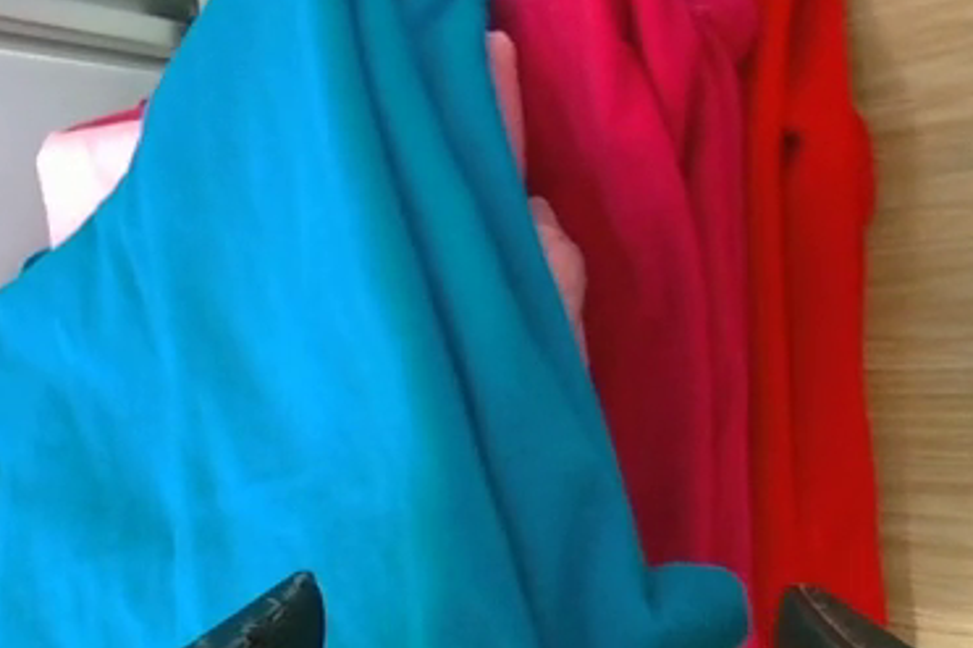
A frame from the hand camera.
<question>The cloth at column 292, row 360 within 100 millimeters of the fingers' ends? True or false?</question>
<answer>True</answer>
